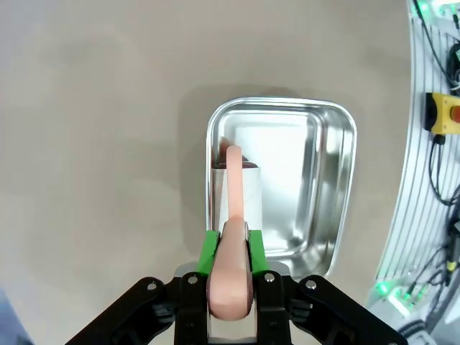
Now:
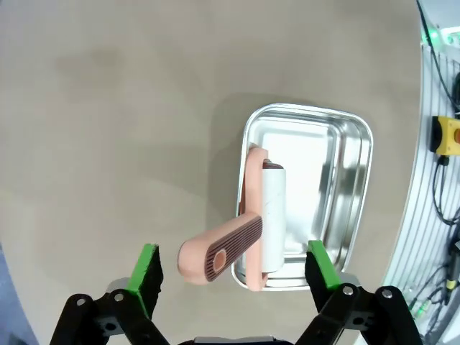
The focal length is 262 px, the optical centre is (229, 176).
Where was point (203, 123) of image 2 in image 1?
[168, 121]
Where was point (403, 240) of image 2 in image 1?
[400, 223]
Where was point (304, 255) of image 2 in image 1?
[290, 252]
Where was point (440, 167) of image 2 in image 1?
[436, 146]
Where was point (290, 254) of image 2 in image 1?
[273, 252]
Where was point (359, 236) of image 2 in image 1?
[348, 224]
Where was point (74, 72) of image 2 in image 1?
[35, 80]
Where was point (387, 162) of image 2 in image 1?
[377, 148]
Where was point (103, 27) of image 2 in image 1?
[60, 29]
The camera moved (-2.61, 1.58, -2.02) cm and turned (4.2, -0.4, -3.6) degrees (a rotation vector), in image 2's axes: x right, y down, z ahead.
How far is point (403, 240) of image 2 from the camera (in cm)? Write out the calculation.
In image 1: (400, 223)
Lens distortion: too large to triangulate
Estimated depth ~ 48.2 cm
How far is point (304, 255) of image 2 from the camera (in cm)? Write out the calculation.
In image 1: (290, 252)
Lens distortion: too large to triangulate
Estimated depth ~ 30.0 cm
